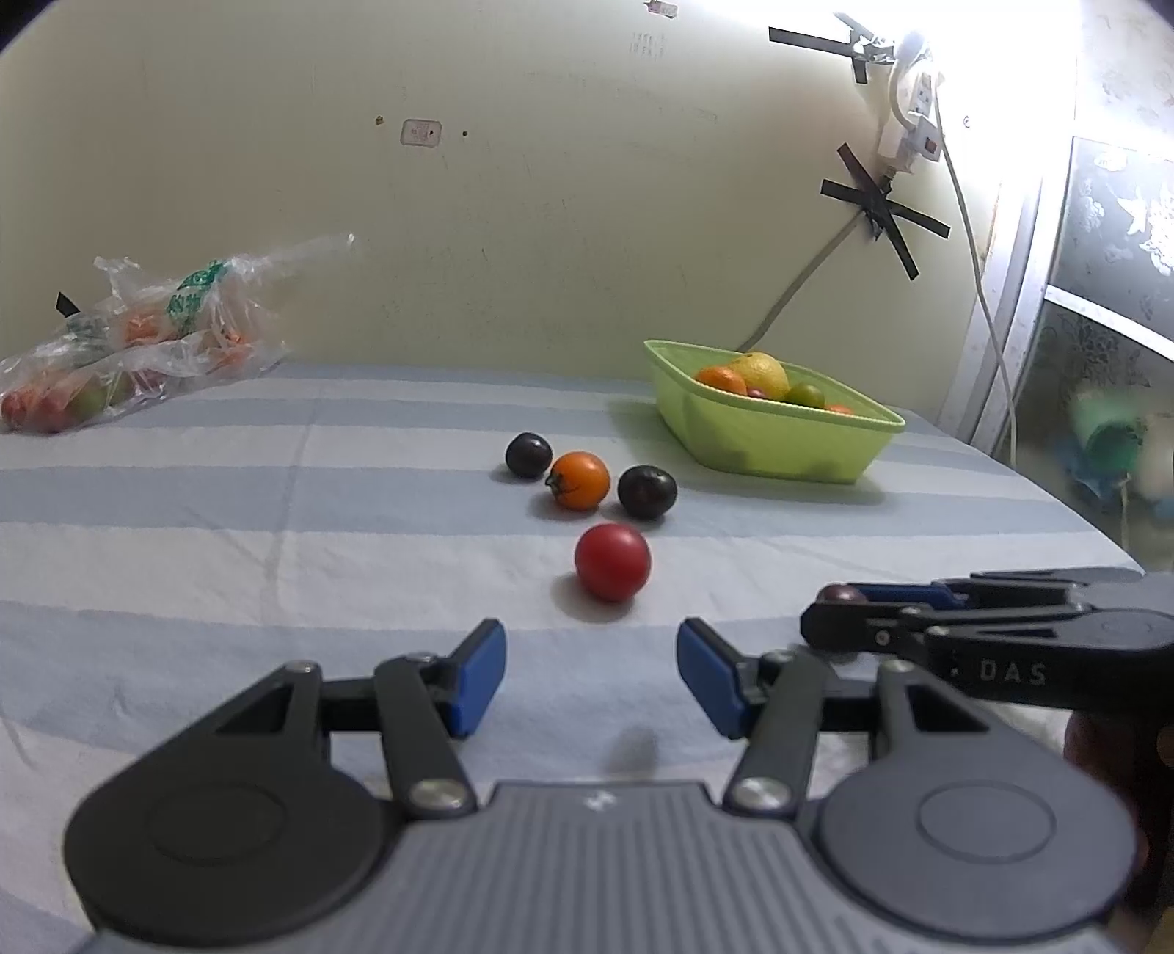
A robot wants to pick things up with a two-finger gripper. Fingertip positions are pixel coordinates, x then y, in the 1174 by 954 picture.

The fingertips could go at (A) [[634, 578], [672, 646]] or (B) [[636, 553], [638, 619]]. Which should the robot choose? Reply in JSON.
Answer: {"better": "B", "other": "finger_hits_object"}

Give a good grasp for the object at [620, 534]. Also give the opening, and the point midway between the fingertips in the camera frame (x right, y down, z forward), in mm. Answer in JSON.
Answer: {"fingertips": [[528, 571], [674, 568]], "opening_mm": 61, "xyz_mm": [2, 26, 219]}

